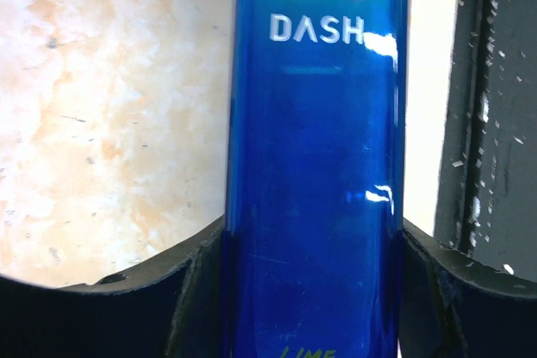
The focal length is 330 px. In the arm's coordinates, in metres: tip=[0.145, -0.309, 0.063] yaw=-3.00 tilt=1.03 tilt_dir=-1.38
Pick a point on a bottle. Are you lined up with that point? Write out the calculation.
Bottle: at (312, 238)
Where the gripper would land if lowered vertically: (312, 218)
Gap right in the picture ≈ 0.004 m
Gap up in the picture ≈ -0.008 m
Picture right, in the arm's axes = (cos(yaw), sin(yaw)) = (cos(-3.00), sin(-3.00)) = (-0.990, -0.141)
Picture up, in the arm's axes = (-sin(yaw), cos(yaw)) = (0.141, -0.990)
Move = gap right × picture right + gap up × picture up = 0.004 × (-0.990, -0.141) + (-0.008) × (0.141, -0.990) = (-0.005, 0.007) m
Goal = tip + move = (0.145, -0.309) + (-0.005, 0.007) = (0.140, -0.302) m
Distance to move = √((-0.005)² + 0.007²) = 0.009 m
Lined up (within 0.02 m)? 0.009 < 0.02, so yes
